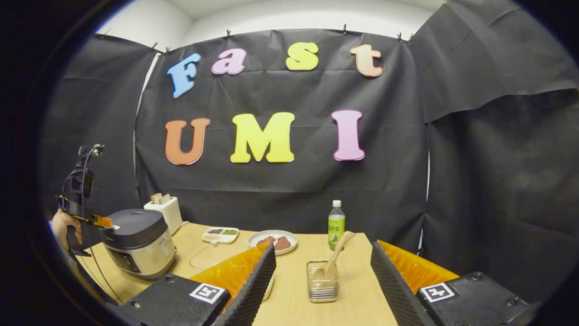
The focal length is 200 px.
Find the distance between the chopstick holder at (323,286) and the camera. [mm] It's roughly 353 millimeters from the lens.
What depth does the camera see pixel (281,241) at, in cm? It's about 72.8 centimeters away.
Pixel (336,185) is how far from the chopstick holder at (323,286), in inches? They're about 26.7 inches apart.
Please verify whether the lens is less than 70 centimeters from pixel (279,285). yes
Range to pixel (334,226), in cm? Around 65.5 centimeters.
